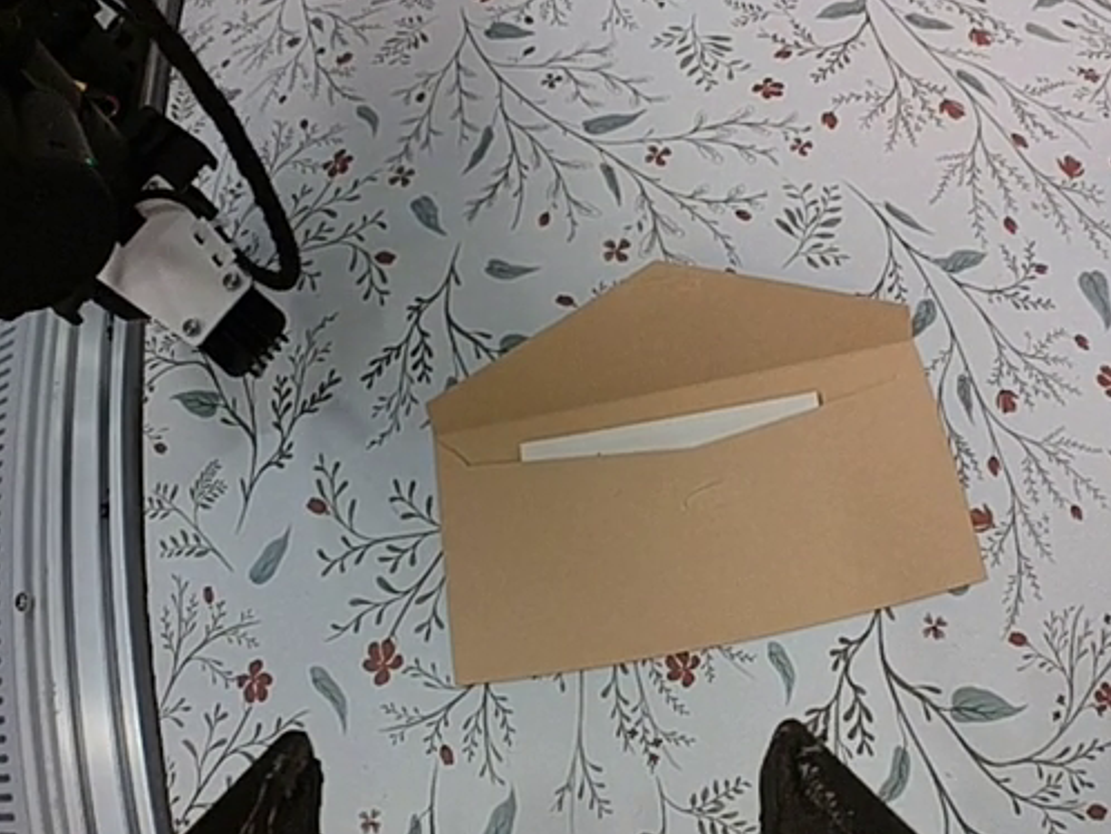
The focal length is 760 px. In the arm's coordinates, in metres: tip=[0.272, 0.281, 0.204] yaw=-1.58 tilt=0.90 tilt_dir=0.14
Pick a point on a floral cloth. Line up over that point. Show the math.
Floral cloth: pixel (523, 74)
Spot straight below the gripper: (636, 732)
Gap right in the image: about -0.038 m
Gap up in the image: about 0.354 m
Image right, in the arm's axes = (cos(yaw), sin(yaw)) = (cos(-1.58), sin(-1.58)) = (-0.009, -1.000)
Image up, in the arm's axes = (-sin(yaw), cos(yaw)) = (1.000, -0.009)
Move = gap right * image right + gap up * image up = -0.038 * (-0.009, -1.000) + 0.354 * (1.000, -0.009) = (0.354, 0.035) m
Goal = tip + move = (0.272, 0.281) + (0.354, 0.035) = (0.626, 0.316) m
Length of the move = sqrt(0.354^2 + 0.035^2) = 0.356 m
Lined up already (within 0.02 m)? 0.356 >= 0.02, so no
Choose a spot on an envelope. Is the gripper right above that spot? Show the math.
Envelope: pixel (826, 514)
Spot straight below the gripper: (636, 732)
Gap right in the image: about 0.081 m
Gap up in the image: about 0.080 m
Image right, in the arm's axes = (cos(yaw), sin(yaw)) = (cos(-1.58), sin(-1.58)) = (-0.009, -1.000)
Image up, in the arm's axes = (-sin(yaw), cos(yaw)) = (1.000, -0.009)
Move = gap right * image right + gap up * image up = 0.081 * (-0.009, -1.000) + 0.080 * (1.000, -0.009) = (0.079, -0.082) m
Goal = tip + move = (0.272, 0.281) + (0.079, -0.082) = (0.351, 0.199) m
Length of the move = sqrt(0.079^2 + (-0.082)^2) = 0.114 m
Lined up (within 0.02 m)? 0.114 >= 0.02, so no
